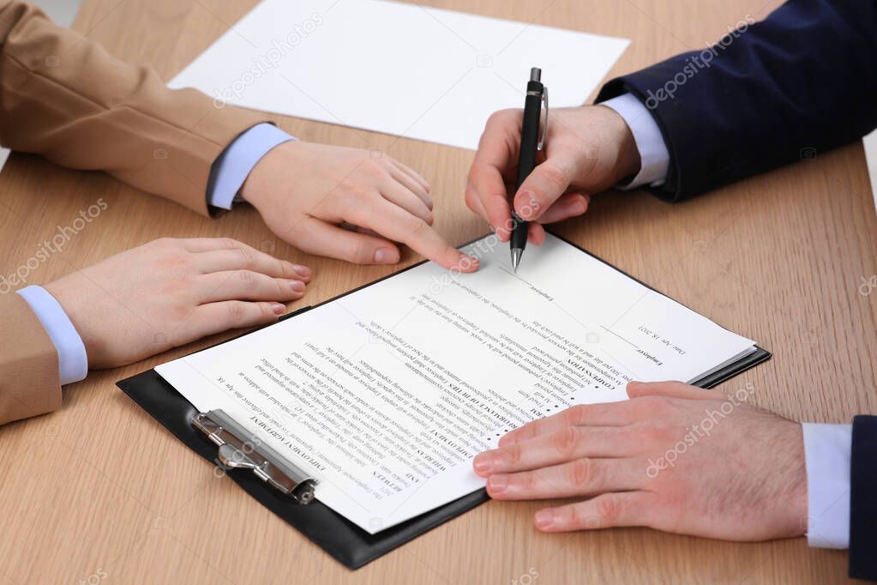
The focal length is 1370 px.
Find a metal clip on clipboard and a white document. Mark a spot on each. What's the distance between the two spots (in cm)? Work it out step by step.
Metal clip on clipboard: at (255, 455), depth: about 75.3 cm
White document: at (446, 371), depth: about 81.4 cm
Gap in the image plane: about 11.4 cm
Depth gap = 81.4 - 75.3 = 6.1 cm
Straight-line distance = sqrt(gap in the image plane^2 + depth gap^2) = sqrt(11.4^2 + 6.1^2) = 12.9 cm
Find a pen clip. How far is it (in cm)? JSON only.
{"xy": [545, 123], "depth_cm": 93.9}
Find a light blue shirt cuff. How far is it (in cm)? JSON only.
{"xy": [828, 484], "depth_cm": 72.5}
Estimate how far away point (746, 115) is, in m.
0.98
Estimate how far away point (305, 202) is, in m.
0.94
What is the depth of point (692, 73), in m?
0.99
